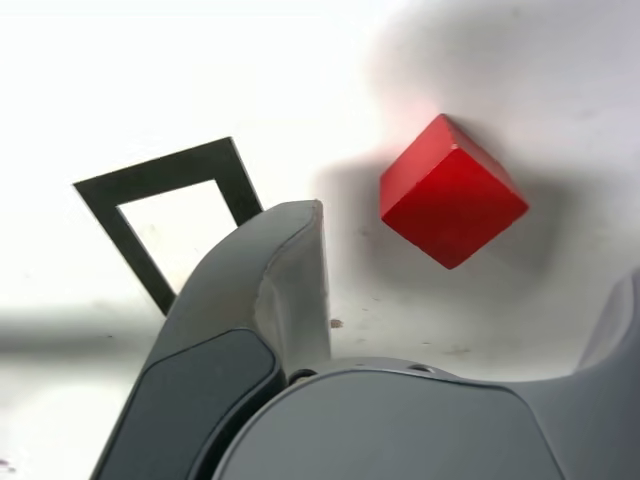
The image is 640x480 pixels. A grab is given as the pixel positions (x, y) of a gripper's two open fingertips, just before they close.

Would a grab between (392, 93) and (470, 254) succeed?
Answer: Yes

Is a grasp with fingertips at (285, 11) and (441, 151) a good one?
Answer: No

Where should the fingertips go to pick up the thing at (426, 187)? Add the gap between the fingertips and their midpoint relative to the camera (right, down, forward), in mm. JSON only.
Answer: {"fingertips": [[390, 240], [515, 112]], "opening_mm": 77, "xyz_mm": [58, -25, 174]}

